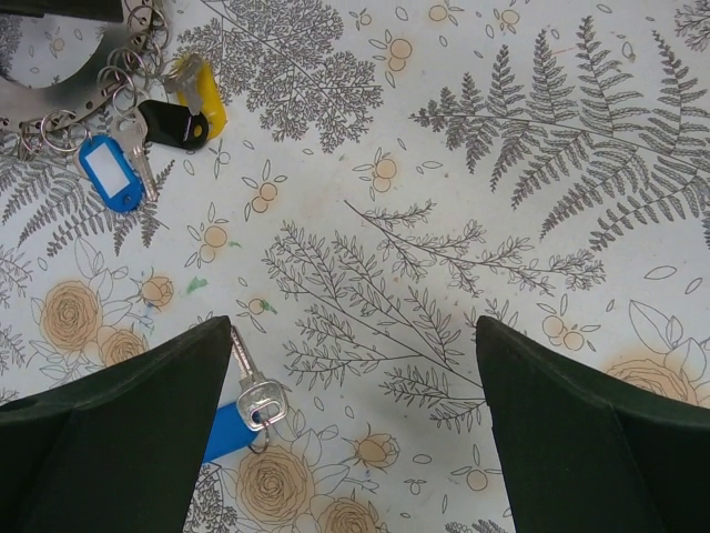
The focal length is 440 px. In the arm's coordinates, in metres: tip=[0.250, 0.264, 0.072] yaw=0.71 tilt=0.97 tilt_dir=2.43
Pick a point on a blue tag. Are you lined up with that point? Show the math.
Blue tag: pixel (102, 161)
Where the gripper would land, going straight down: (379, 321)
Error right in the image ≈ -0.154 m
Error up in the image ≈ 0.086 m
Image right, in the arm's axes = (cos(yaw), sin(yaw)) = (cos(0.71), sin(0.71)) = (0.758, 0.652)
Image up, in the arm's axes = (-sin(yaw), cos(yaw)) = (-0.652, 0.758)
Move = error right · image right + error up · image up = -0.154 · (0.758, 0.652) + 0.086 · (-0.652, 0.758) = (-0.173, -0.035) m
Goal = tip + move = (0.250, 0.264) + (-0.173, -0.035) = (0.077, 0.229) m
Length of the move = √((-0.173)² + (-0.035)²) = 0.177 m
Lined up (within 0.02 m)? 0.177 ≥ 0.02, so no
